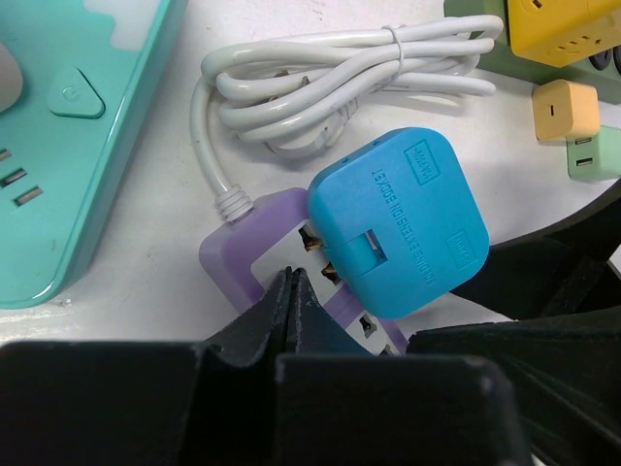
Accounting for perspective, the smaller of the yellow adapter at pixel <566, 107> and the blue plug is the yellow adapter.
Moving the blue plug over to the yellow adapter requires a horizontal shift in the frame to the right.
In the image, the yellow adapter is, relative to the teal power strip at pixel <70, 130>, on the right.
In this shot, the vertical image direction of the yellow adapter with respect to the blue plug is up.
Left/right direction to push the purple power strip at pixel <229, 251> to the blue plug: right.
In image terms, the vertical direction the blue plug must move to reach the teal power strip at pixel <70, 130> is up.
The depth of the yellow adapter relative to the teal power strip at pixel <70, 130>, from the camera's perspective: farther.
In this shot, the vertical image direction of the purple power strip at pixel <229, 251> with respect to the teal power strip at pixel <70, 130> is down.
